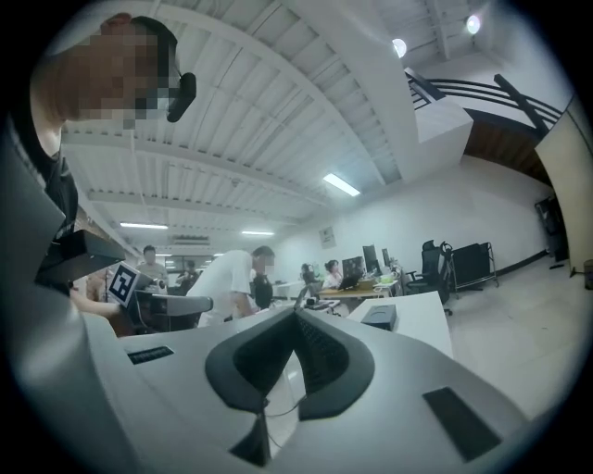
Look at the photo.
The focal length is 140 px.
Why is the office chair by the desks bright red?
The office chair by the desks is actually black, not bright red.
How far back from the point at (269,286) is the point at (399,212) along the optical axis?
~1.03 m
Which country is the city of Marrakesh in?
Marrakesh is in Morocco.
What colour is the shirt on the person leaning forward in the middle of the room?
The shirt is white.
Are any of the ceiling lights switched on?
Yes, several ceiling lights are glowing.
